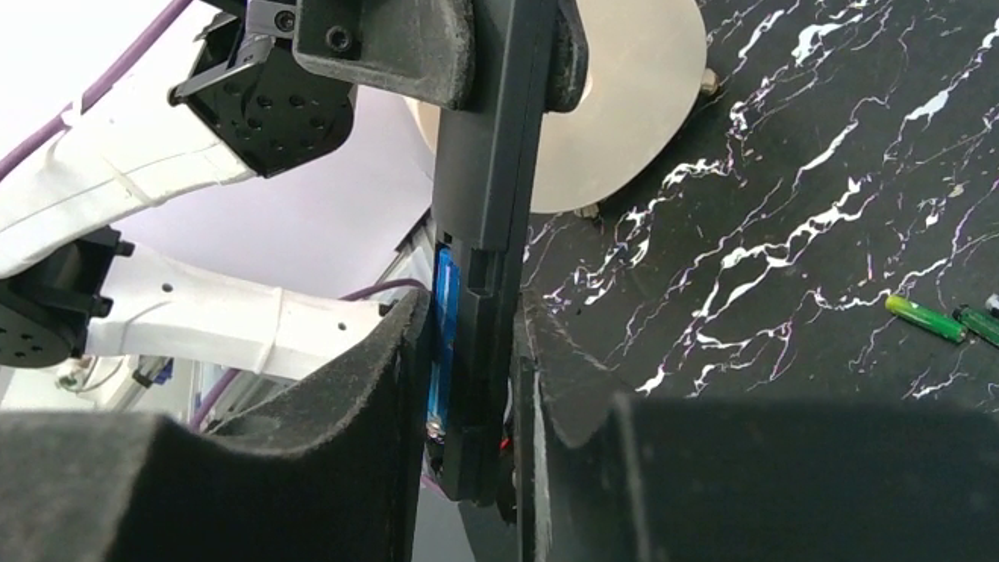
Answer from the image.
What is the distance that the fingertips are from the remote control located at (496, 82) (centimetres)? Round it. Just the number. 5
